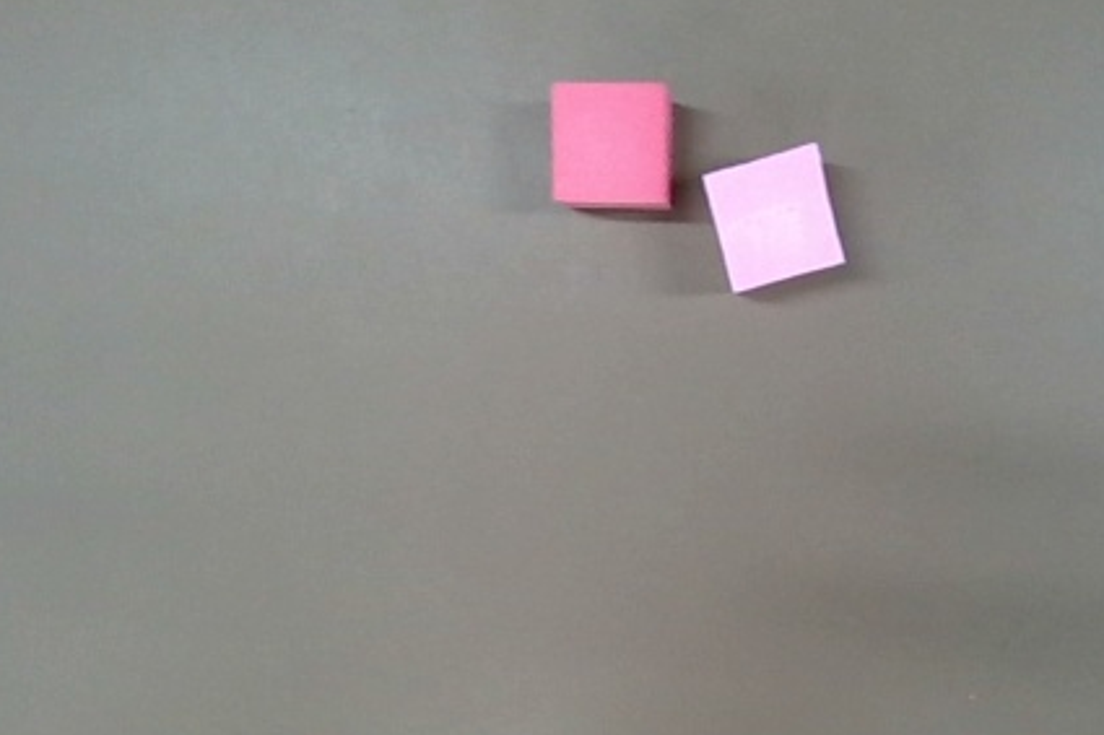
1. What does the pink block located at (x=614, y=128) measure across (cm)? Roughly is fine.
6
